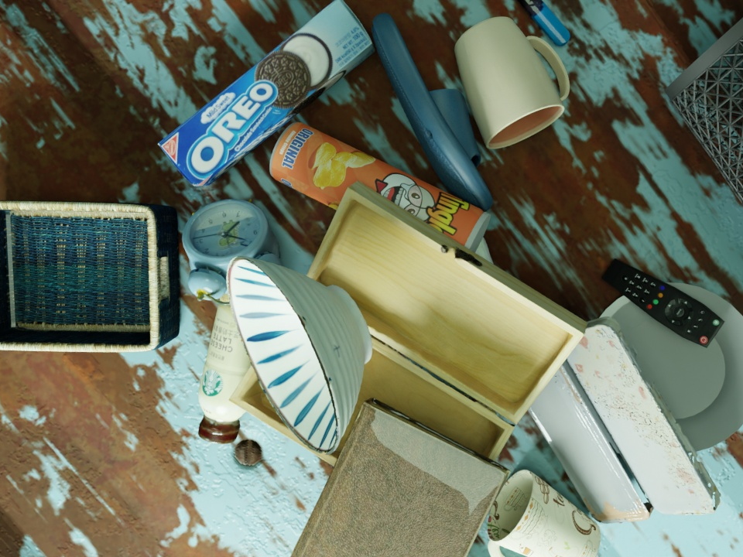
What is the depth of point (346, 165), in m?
0.659
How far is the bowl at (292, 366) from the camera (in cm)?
59.6
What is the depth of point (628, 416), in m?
0.687
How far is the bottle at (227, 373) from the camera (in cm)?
73.0
